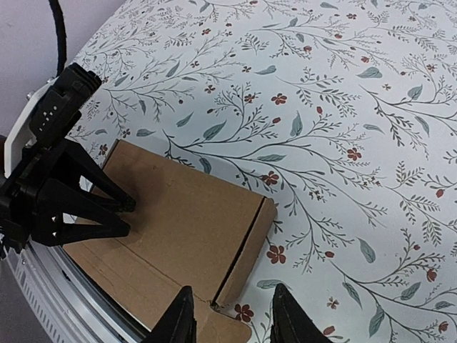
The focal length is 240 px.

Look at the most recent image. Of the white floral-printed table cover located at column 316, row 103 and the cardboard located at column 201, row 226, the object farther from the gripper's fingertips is the white floral-printed table cover.
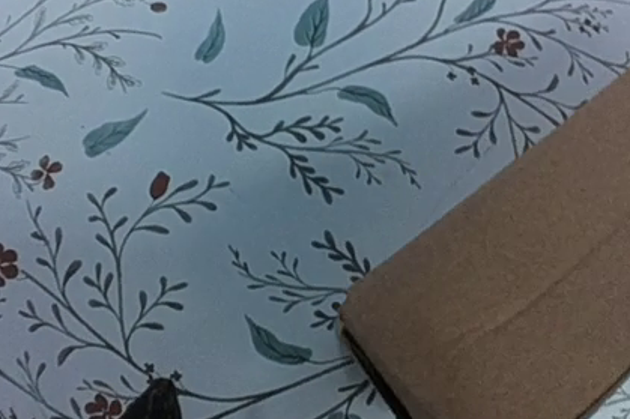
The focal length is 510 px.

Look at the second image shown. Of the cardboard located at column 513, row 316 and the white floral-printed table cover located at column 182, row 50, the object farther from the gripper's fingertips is the white floral-printed table cover.
